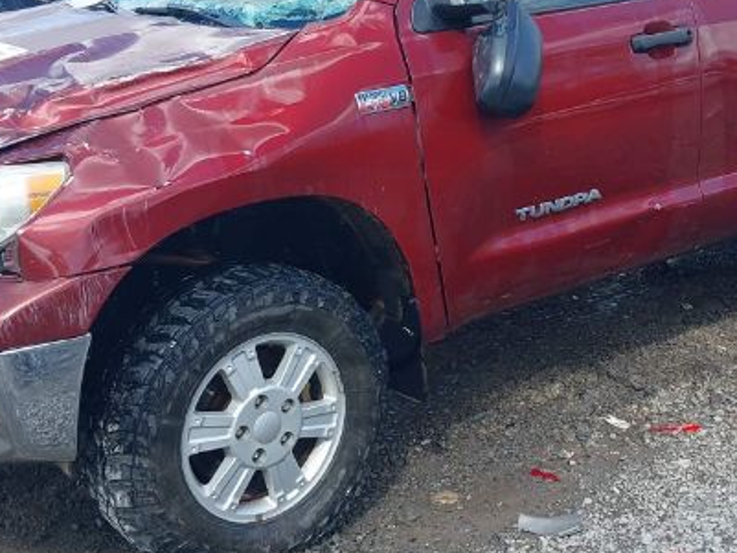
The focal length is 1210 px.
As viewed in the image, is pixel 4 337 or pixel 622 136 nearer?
pixel 4 337

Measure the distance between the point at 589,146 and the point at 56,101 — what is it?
5.40 feet

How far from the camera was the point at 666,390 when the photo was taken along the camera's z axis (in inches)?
172

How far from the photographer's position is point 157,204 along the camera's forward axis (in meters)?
3.03

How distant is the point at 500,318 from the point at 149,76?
2.46 metres

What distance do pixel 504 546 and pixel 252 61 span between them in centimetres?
152

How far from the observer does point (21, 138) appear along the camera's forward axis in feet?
9.80

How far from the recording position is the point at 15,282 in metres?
2.98

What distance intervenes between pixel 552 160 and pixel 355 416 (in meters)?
0.99

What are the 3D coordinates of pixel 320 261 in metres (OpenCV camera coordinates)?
(-0.14, -0.05, 3.67)

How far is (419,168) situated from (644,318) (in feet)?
6.48

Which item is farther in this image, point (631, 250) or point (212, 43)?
point (631, 250)

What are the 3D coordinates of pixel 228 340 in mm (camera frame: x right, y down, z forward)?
(-359, 163, 3187)

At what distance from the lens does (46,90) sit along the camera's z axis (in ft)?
10.3

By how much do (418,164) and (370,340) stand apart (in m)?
0.52

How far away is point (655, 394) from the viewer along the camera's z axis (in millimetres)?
4357

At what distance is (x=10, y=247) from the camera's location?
297 centimetres

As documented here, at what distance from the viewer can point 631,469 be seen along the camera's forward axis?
383 cm

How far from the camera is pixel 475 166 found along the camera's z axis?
11.7 feet

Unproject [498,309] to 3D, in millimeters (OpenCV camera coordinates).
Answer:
(419, 105, 3867)
